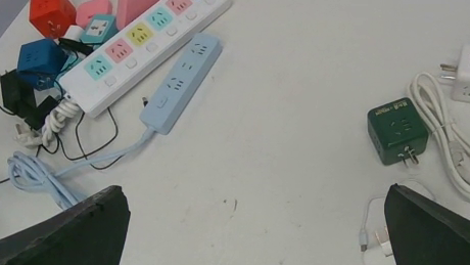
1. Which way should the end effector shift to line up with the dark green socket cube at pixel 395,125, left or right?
right
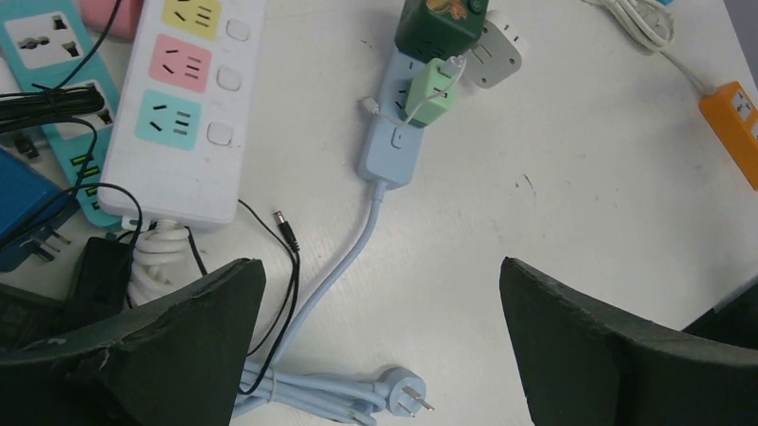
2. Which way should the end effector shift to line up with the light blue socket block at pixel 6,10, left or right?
left
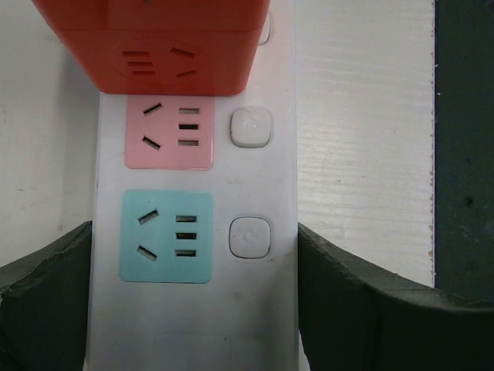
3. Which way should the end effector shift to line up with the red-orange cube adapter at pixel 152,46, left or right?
left
